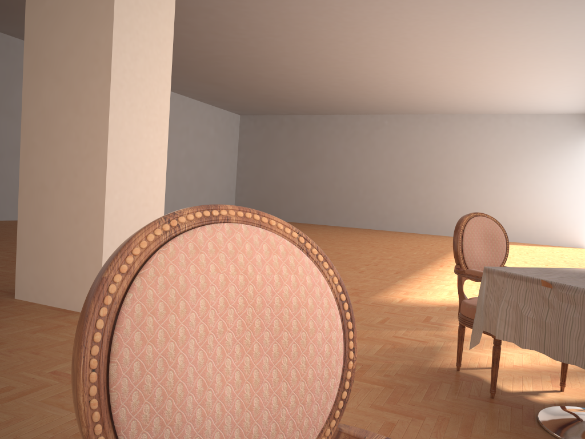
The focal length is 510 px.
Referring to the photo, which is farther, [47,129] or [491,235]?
[47,129]

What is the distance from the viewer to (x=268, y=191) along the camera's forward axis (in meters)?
19.4

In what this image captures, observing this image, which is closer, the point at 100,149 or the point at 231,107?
the point at 100,149

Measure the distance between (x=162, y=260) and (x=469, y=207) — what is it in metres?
16.9

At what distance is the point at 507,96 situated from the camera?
13483mm

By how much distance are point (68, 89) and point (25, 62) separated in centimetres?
51

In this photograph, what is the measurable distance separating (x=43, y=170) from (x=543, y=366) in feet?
12.3

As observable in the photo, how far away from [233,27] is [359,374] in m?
8.13

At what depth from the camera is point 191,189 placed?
17.4 meters

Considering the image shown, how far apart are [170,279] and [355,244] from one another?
1070 cm

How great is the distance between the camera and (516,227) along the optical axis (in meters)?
15.9

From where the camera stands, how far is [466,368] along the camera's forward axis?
302 cm

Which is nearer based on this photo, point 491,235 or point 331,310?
point 331,310

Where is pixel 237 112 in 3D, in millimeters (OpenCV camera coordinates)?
(-2089, -4293, 19196)

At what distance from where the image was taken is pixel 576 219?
599 inches

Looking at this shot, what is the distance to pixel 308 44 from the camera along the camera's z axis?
33.1 ft

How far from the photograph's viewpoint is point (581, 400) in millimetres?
2615

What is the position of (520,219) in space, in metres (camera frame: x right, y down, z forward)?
(7.14, -0.20, 15.84)

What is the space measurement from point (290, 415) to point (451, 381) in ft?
7.74

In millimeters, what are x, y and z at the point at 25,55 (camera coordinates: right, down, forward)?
(-2043, -1302, 3884)

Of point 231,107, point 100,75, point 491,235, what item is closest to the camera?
point 491,235

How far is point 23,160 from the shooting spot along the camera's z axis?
12.9 ft

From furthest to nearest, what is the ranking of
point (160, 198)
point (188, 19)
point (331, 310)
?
point (188, 19)
point (160, 198)
point (331, 310)
